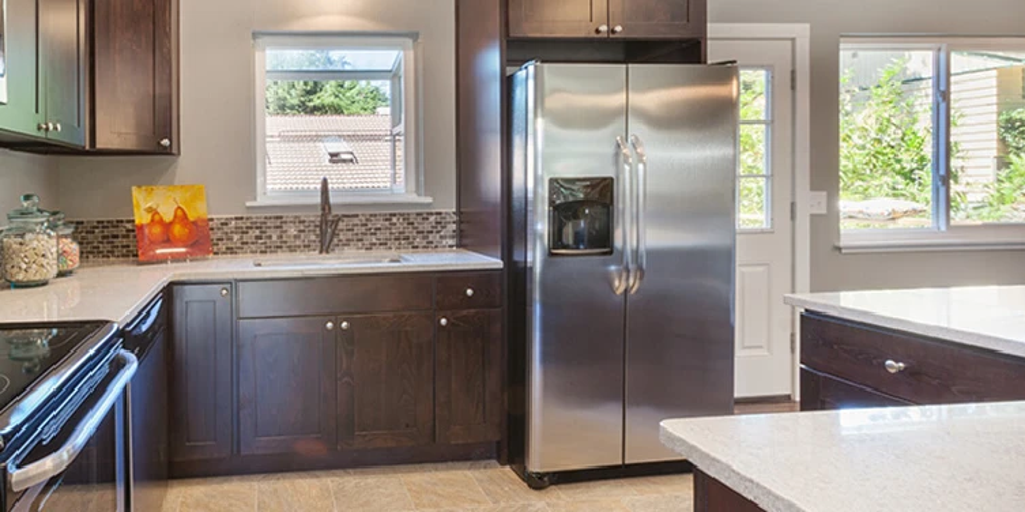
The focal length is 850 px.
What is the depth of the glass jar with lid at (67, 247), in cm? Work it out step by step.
Opposite edges: (61, 212), (70, 275)
Physical size ≈ 22.9 cm
Apparent size = √((70 - 61)² + (275 - 212)²) = 64 px
Depth = focal length × physical size / apparent size = 850 × 22.9 / 64 = 304.1 cm
